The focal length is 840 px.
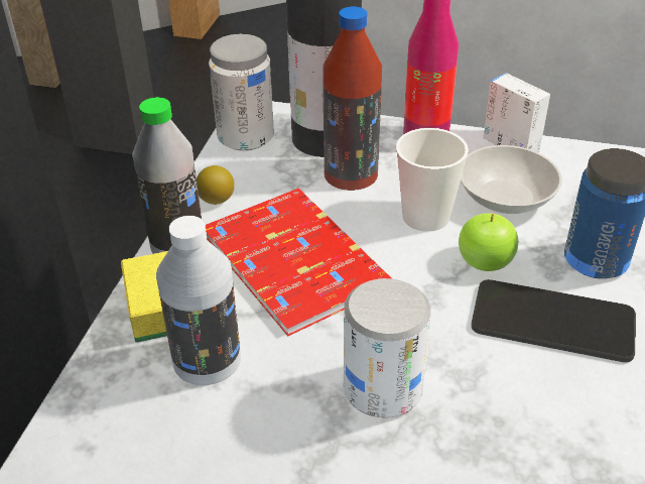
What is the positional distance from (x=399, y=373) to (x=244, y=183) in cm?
39.8

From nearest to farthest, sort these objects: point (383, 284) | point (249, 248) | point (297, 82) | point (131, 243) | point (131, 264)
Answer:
1. point (383, 284)
2. point (131, 264)
3. point (249, 248)
4. point (297, 82)
5. point (131, 243)

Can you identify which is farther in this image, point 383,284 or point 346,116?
point 346,116

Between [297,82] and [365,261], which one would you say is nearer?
[365,261]

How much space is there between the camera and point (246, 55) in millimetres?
1004

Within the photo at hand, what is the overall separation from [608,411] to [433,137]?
35.4 cm

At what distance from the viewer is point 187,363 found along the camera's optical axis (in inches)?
30.51

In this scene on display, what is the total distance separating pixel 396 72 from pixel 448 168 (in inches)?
23.46

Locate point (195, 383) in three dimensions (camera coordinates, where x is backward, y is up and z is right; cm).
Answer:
(-79.2, -13.3, -12.0)

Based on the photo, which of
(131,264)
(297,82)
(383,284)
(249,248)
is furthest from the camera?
(297,82)

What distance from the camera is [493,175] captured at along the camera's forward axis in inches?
40.38

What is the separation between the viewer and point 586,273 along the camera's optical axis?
0.891 meters

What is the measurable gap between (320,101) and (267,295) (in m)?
0.278

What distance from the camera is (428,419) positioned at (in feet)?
2.492

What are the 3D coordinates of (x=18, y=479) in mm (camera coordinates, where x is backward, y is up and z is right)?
(-717, -202, -259)

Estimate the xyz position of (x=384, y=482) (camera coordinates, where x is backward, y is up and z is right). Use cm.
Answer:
(-71.1, -20.3, 5.2)

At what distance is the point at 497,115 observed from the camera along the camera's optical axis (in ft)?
3.480

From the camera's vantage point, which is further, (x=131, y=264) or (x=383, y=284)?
(x=131, y=264)

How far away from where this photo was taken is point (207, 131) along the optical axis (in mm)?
2824

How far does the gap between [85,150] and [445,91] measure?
6.425ft

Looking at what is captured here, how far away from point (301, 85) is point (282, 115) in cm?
13.7

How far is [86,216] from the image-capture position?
2489 millimetres

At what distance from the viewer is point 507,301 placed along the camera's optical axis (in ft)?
2.822
